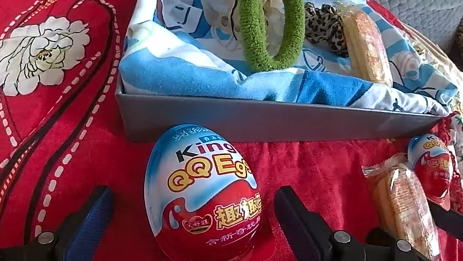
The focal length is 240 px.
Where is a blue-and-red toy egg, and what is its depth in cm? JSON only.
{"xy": [204, 199], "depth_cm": 8.2}
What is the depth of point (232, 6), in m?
0.163
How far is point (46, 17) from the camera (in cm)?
16.8
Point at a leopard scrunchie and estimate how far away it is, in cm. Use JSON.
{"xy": [324, 31], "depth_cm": 20.0}
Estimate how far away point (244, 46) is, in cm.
15.5
